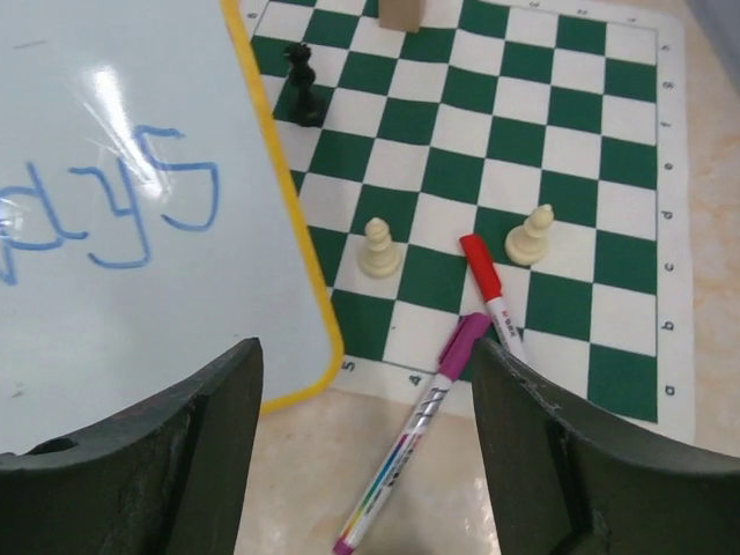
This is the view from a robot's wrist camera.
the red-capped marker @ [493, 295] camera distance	0.279 m
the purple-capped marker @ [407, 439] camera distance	0.250 m
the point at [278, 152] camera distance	0.201 m
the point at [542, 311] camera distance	0.284 m
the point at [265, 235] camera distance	0.212 m
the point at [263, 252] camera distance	0.214 m
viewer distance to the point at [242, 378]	0.119 m
